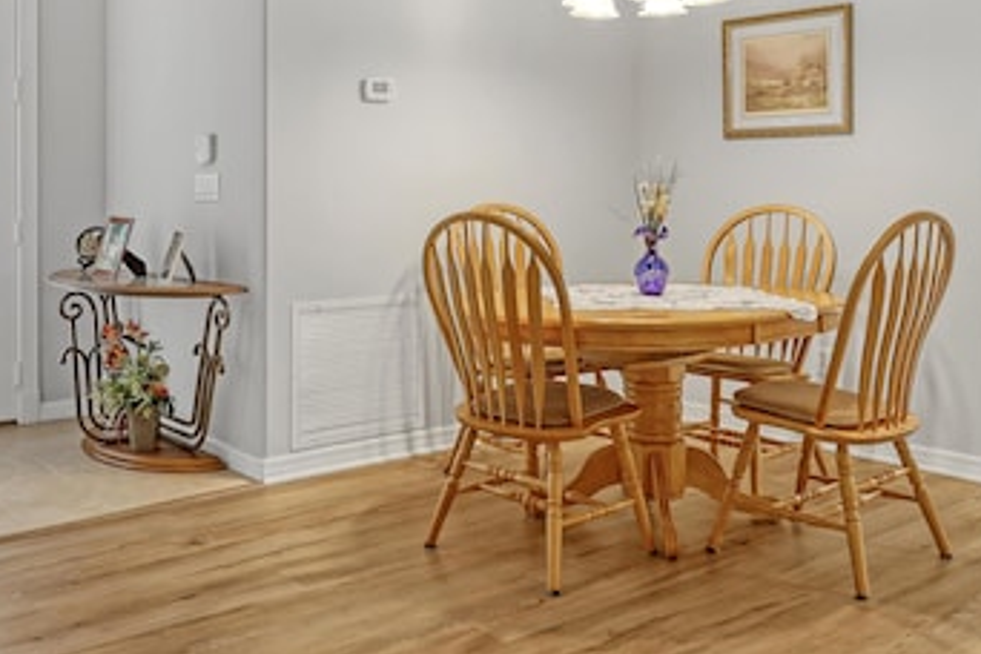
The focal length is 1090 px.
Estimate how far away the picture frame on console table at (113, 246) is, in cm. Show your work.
Edges: (124, 215), (107, 277)
True size ≈ 25.9 cm
Apparent size = sqrt((124 - 107)^2 + (277 - 215)^2) = 64 px
Depth = focal length * true size / apparent size = 1090 * 25.9 / 64 = 441.1 cm
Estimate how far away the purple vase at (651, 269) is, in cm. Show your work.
Edges: (651, 236), (651, 297)
True size ≈ 19.2 cm
Apparent size = 297 - 236 = 61 px
Depth = focal length * true size / apparent size = 1090 * 19.2 / 61 = 343.1 cm
